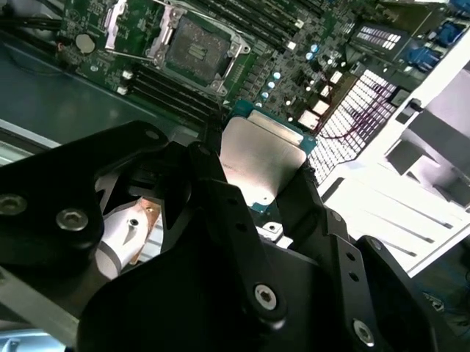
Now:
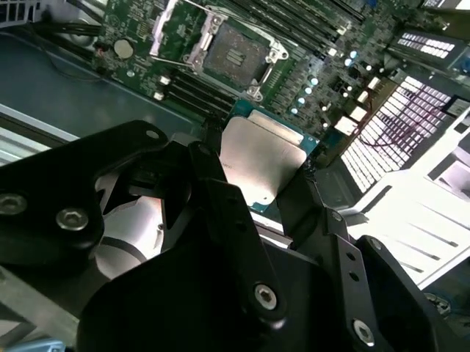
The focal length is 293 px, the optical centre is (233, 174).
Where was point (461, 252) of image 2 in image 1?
[437, 249]
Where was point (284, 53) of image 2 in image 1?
[246, 47]
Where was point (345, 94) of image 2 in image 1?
[308, 88]
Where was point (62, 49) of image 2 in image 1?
[25, 43]
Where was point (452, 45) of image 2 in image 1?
[399, 37]
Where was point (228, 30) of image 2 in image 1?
[187, 24]
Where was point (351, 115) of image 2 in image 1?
[314, 109]
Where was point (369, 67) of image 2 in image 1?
[330, 61]
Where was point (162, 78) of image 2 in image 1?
[124, 73]
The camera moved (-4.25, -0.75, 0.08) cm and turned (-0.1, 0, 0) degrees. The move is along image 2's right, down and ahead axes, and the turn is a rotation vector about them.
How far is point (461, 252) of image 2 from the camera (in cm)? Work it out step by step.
Same point in image 1: (437, 249)
Lens distortion: small
Without the rotation = (437, 249) rotated by (0.1, 0, 0) degrees = (437, 248)
Disparity in x = 437 - 461 = -24 px
Pixels from centre = 437 - 233 = 204 px
Depth = (focal length · move right - pixels from centre · move ahead) / disparity = (293 · (-4.25) - 204 · 0.08) / (-24) = (-1245.25 - 16.32) / (-24) = -1261.57 / (-24) = 52.6 cm
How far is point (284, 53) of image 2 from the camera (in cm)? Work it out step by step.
Same point in image 1: (246, 47)
Lens distortion: small
Without the rotation = (246, 47) rotated by (0.1, 0, 0) degrees = (246, 46)
Disparity in x = 246 - 284 = -38 px
Pixels from centre = 246 - 233 = 13 px
Depth = (focal length · move right - pixels from centre · move ahead) / disparity = (293 · (-4.25) - 13 · 0.08) / (-38) = (-1245.25 - 1.04) / (-38) = -1246.29 / (-38) = 32.8 cm
